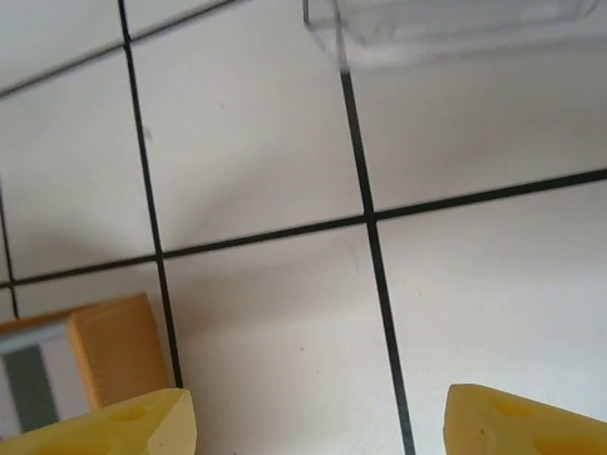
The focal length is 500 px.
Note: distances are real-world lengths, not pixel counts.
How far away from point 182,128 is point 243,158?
0.03 m

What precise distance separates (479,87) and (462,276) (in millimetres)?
66

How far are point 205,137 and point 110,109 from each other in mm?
55

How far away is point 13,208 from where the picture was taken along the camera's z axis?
0.857ft

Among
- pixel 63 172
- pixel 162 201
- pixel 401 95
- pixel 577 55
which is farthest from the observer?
pixel 63 172

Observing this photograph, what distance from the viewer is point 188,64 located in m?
0.22

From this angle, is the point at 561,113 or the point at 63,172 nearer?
the point at 561,113

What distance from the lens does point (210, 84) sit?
0.694 ft

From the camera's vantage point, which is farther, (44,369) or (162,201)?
(162,201)

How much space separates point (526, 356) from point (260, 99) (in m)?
0.14

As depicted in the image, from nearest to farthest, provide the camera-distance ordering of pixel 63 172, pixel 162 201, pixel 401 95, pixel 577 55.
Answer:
pixel 577 55, pixel 401 95, pixel 162 201, pixel 63 172

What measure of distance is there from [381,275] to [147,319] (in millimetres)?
107

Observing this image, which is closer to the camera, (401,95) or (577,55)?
(577,55)

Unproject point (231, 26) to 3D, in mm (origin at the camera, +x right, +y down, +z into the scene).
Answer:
(-30, -84, 207)

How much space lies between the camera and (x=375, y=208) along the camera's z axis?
0.18m

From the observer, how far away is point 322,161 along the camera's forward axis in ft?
0.63

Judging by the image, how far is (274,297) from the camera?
202 mm

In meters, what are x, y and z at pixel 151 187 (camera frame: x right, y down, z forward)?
(-0.069, -0.018, 0.225)

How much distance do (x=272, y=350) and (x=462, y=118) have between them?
115 mm

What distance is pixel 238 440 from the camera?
8.25 inches

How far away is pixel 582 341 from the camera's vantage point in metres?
0.16

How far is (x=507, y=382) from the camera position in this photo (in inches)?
6.60

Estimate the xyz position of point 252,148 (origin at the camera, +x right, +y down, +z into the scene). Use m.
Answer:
(-0.021, -0.032, 0.204)
